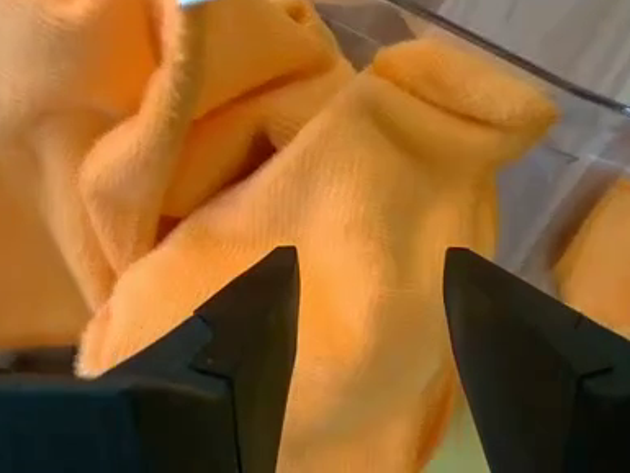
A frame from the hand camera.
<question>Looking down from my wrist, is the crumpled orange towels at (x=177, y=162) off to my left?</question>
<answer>Yep.</answer>
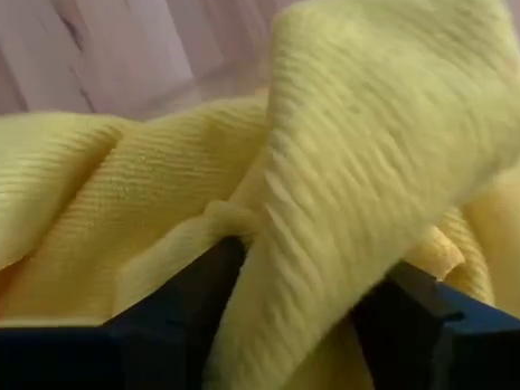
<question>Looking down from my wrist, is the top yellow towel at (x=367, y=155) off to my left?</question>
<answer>Nope.</answer>
